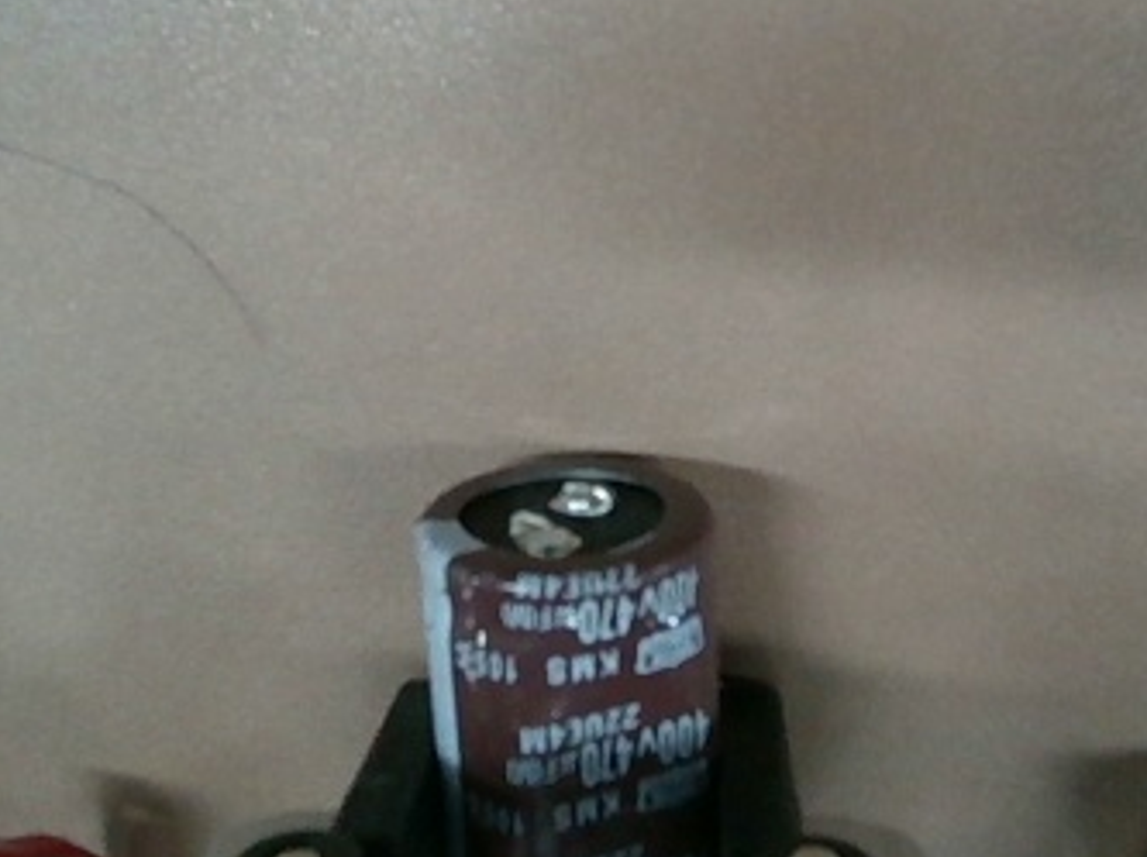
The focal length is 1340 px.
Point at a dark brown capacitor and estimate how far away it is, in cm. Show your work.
Position in the image: (566, 665)
Edge pixels: (451, 783), (712, 770)
Span in the image = √((712 - 451)² + (783 - 770)²) = 261 px
Actual span ≈ 2.6 cm
Depth = focal length × actual span / span in the image = 1340 × 2.6 / 261 = 13.3 cm
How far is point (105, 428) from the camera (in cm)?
15.5
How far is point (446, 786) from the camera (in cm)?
13.4
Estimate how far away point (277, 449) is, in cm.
15.3
